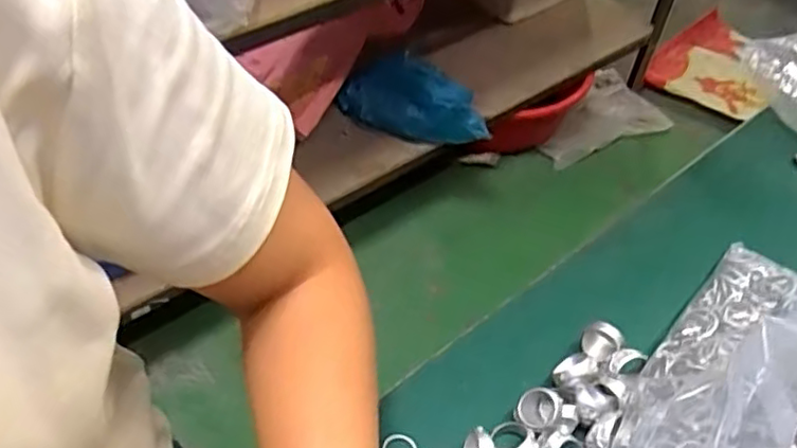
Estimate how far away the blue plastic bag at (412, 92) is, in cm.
130.0
